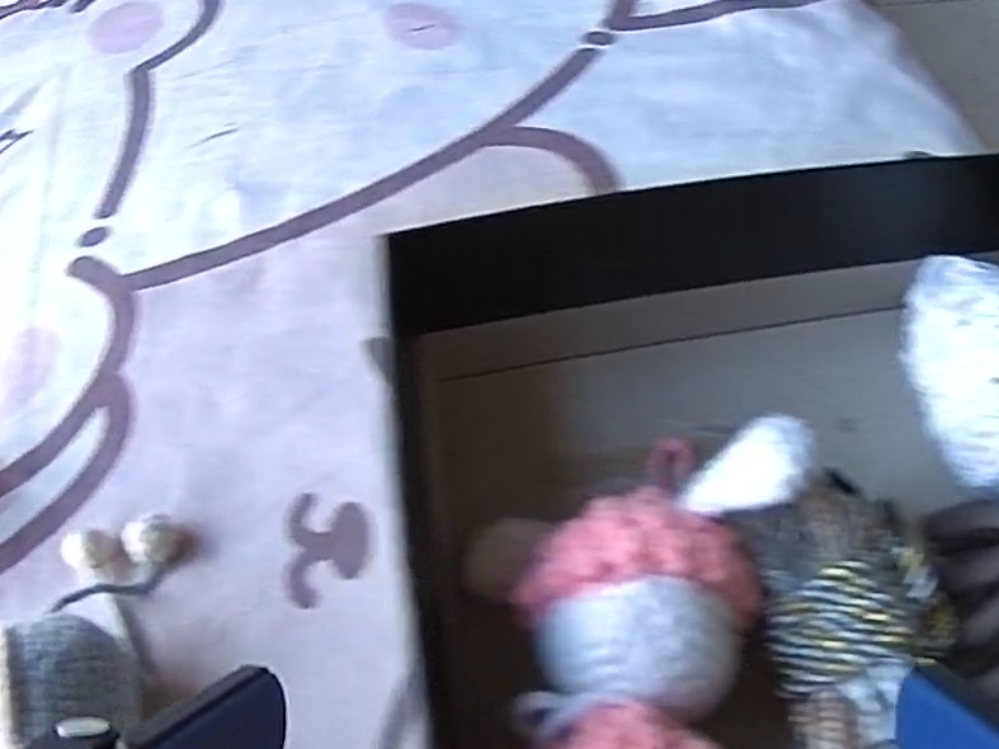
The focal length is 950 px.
Width of the small white knitted cone at [772, 457] please.
0.018 m.

how long is the small white knitted cone at [772, 457] actually, not in the image
0.030 m.

I'd like to know which is nearer the camera: the black box at [561, 337] or the crocheted bell-shaped toy at [639, 601].
The crocheted bell-shaped toy.

Compare the depth of the cartoon-printed blanket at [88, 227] and the small white knitted cone at [772, 457]. Which is farther?
The cartoon-printed blanket.

